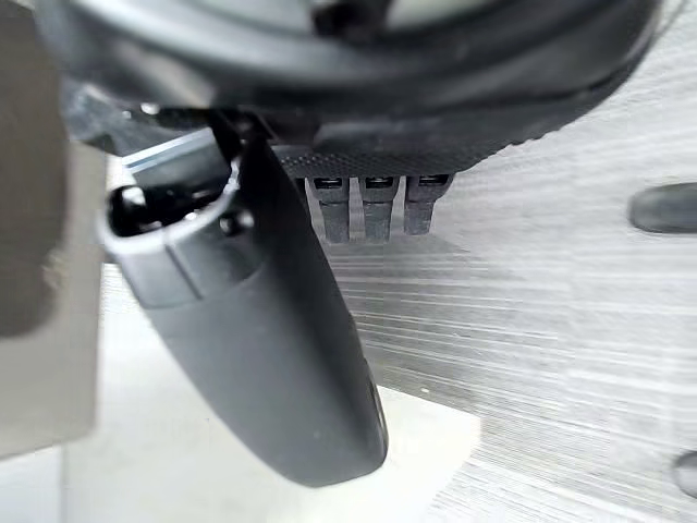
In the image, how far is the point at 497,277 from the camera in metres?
0.603

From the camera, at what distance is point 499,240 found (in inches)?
23.62

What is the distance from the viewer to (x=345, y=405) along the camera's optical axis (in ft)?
0.220

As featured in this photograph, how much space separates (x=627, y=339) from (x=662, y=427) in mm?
129

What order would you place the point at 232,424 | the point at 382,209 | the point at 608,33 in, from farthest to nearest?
the point at 382,209, the point at 232,424, the point at 608,33

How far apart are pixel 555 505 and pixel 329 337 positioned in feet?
2.312

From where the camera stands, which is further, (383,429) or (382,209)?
(382,209)

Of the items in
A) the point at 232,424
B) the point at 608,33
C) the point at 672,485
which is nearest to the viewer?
the point at 608,33

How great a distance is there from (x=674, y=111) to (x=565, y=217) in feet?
0.640

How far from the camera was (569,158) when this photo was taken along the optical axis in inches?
21.02

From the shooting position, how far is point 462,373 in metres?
0.642

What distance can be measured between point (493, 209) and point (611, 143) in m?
0.193

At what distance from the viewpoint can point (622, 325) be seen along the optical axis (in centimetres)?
49.2

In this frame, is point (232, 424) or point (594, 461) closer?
point (232, 424)

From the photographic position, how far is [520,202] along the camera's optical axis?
579mm

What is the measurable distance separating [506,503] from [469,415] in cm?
16.1

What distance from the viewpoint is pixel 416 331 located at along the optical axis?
70.4 cm

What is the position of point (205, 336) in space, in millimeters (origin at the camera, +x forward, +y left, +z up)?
(51, 23, -11)

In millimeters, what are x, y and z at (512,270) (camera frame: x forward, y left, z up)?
(587, -285, -8)

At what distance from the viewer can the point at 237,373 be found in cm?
5.6

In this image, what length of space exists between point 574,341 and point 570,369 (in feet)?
0.155

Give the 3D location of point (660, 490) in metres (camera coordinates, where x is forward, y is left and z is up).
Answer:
(0.457, -0.445, -0.325)
